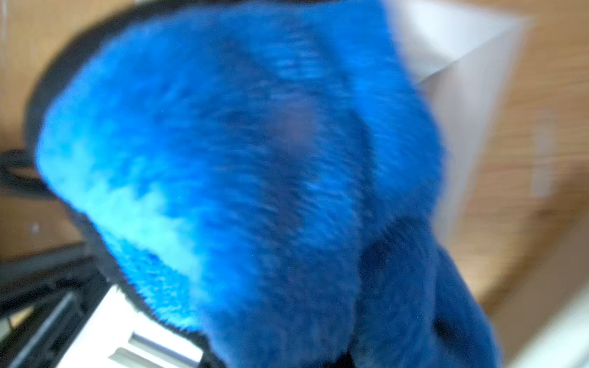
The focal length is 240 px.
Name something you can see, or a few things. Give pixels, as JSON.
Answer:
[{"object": "bright blue fluffy cloth", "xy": [247, 154]}]

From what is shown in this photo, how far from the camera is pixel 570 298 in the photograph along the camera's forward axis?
0.093 meters

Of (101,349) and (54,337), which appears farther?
(101,349)

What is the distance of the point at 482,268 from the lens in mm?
102

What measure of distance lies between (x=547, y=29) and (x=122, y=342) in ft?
0.771

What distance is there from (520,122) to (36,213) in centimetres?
24.4

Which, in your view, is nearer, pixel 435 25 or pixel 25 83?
pixel 435 25

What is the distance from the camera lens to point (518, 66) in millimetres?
95

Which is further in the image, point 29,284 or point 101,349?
point 101,349

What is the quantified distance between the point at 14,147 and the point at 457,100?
0.230 meters

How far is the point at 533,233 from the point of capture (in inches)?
3.86

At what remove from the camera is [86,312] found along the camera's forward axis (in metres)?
0.101

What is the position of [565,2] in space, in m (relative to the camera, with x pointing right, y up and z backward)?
(0.104, 0.065, -0.092)

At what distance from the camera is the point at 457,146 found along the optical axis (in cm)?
10.1

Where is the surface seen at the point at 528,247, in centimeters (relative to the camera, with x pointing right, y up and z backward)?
(9.5, -2.4, -9.8)

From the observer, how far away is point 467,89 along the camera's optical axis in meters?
0.099

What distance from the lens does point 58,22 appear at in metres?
0.127

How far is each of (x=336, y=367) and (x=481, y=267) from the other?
80 mm
